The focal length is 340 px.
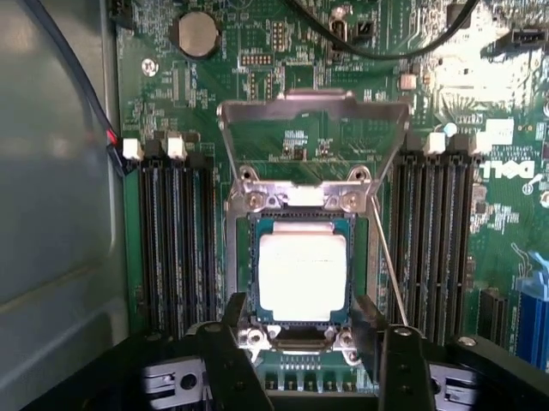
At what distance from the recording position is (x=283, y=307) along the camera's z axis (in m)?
0.168

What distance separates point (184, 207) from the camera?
0.169 meters

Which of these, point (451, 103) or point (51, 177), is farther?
point (451, 103)

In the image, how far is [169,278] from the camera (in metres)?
0.174

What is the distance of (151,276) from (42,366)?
6.1cm

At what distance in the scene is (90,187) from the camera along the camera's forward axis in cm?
14.8

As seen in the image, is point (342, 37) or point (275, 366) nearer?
point (342, 37)

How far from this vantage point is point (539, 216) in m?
0.166

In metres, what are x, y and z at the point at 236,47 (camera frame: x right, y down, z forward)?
(-0.018, -0.078, 0.162)

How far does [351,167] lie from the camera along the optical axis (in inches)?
6.55

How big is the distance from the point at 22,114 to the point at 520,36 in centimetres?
20.0

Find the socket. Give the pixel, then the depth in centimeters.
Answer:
(235, 275), 17.2 centimeters

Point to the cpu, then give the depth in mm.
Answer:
[302, 276], 165 mm

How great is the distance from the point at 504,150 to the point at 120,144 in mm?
184

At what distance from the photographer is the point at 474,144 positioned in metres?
0.146

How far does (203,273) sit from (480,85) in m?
0.164

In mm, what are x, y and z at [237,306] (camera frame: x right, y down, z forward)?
(-14, 38, 132)

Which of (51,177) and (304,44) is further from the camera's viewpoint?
(304,44)

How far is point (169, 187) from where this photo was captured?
0.545 ft
